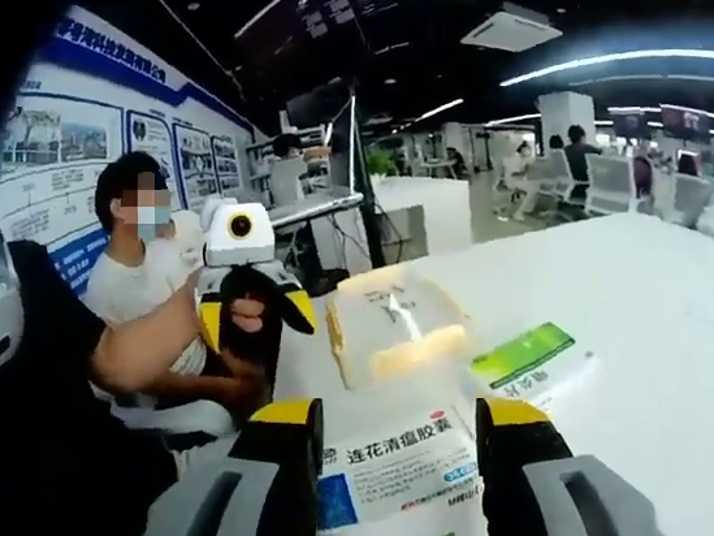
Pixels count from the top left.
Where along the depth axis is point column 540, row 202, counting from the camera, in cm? 277.8 cm
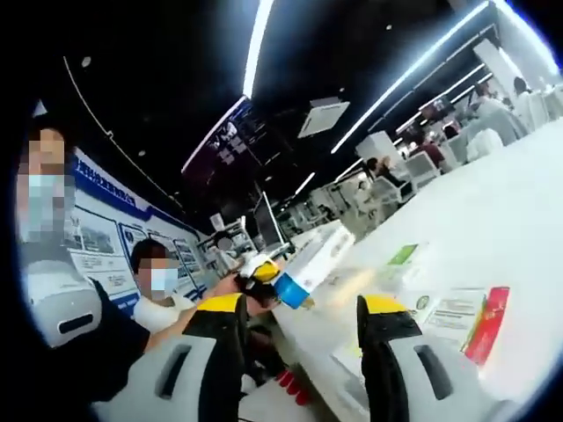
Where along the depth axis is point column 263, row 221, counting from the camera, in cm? 93.6 cm
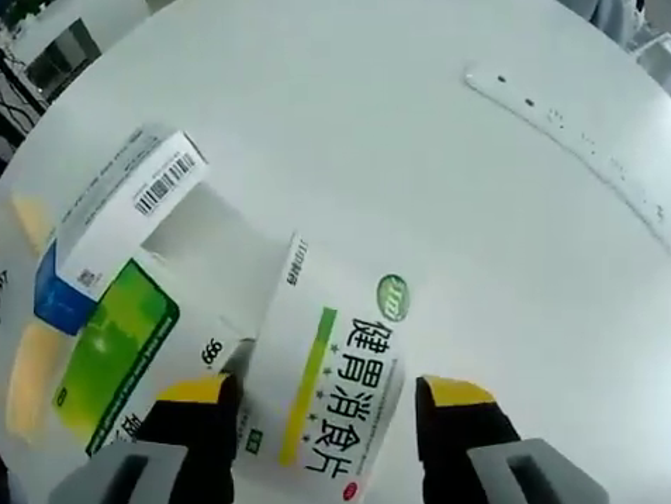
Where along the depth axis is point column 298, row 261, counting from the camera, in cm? 12.9 cm
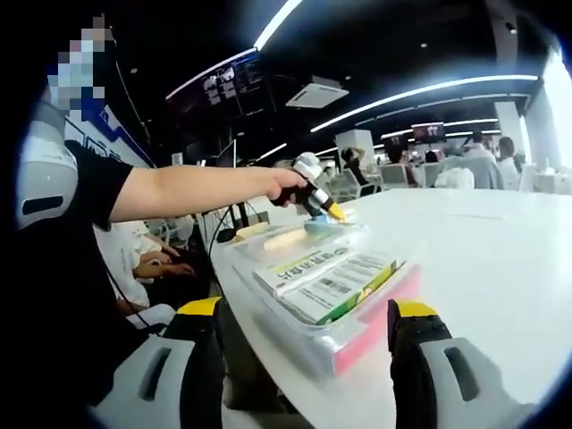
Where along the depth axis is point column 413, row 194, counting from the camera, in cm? 87.5 cm
